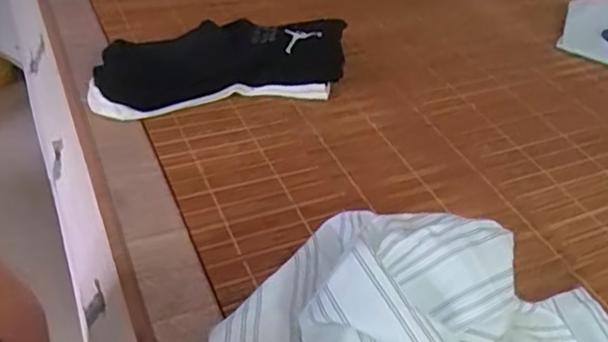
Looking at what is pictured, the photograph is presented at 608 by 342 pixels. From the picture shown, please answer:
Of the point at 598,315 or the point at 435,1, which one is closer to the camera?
the point at 598,315

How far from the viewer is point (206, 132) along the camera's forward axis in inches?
23.13

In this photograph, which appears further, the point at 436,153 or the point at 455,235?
the point at 436,153

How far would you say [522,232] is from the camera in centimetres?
52.4

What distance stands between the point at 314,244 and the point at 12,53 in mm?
1066

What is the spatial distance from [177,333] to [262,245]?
0.345 feet

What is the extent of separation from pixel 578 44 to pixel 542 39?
0.147ft

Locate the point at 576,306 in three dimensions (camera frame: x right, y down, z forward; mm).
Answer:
(205, 102, 453)

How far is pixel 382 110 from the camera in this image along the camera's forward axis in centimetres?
64.6

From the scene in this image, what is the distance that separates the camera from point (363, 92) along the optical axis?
2.205 ft

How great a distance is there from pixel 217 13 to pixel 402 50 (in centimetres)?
25.4

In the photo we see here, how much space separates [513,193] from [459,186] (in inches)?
2.03

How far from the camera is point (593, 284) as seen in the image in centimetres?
49.2

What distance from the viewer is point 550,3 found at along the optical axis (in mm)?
892

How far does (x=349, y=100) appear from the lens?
65.7 cm

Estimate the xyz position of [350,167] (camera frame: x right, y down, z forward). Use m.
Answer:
(0.044, -0.003, 0.571)

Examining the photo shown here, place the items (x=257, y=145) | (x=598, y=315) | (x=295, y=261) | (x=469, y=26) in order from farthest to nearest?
(x=469, y=26) → (x=257, y=145) → (x=598, y=315) → (x=295, y=261)

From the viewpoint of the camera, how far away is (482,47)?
0.78 m

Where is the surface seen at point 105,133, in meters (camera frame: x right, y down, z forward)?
(-0.187, -0.036, 0.570)

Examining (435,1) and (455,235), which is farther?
(435,1)

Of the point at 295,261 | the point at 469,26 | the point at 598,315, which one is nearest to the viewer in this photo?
the point at 295,261

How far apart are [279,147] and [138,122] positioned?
5.41 inches

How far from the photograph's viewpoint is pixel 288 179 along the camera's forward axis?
1.794ft
